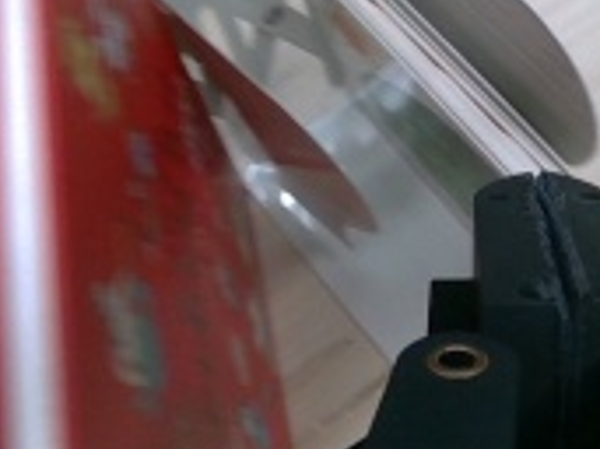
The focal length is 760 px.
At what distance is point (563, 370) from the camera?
77mm

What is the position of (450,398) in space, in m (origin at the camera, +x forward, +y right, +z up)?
(0.066, 0.013, -0.015)

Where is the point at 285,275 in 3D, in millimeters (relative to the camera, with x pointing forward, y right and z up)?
(377, -5, -24)

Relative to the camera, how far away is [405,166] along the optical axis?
1.261ft

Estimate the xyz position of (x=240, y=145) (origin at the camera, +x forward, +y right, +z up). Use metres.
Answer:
(0.406, -0.028, 0.041)

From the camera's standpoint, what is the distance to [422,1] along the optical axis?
26.8 cm

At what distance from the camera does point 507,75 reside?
0.250 m

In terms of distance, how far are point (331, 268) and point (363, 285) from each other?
18mm

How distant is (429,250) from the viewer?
1.205 ft

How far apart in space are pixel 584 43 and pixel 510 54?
184 mm

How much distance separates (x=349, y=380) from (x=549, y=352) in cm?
28.3

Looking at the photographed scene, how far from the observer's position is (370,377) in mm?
353

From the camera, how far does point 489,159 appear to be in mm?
245

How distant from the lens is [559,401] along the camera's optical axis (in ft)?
0.256

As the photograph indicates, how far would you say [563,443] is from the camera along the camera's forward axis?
7.9cm
